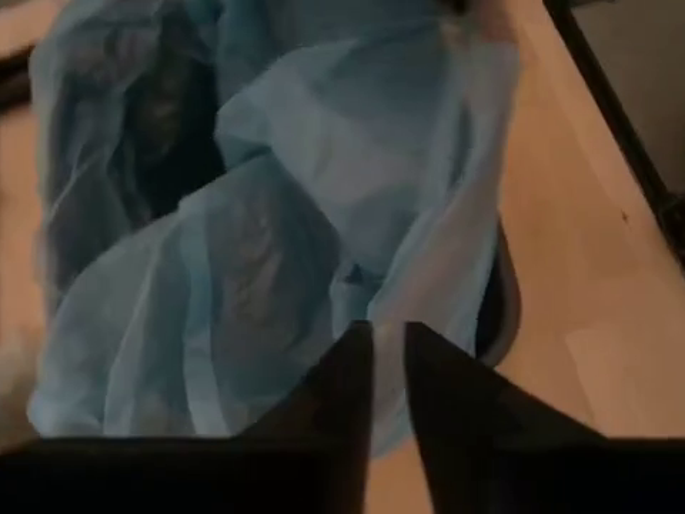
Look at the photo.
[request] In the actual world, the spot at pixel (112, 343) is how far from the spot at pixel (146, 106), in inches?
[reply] 5.6
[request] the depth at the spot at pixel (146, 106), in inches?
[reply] 10.3
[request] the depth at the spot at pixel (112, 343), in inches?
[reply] 7.4
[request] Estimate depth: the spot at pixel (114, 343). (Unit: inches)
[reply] 7.4
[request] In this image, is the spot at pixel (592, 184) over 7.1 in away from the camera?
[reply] yep
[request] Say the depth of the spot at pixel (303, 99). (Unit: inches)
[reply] 7.0
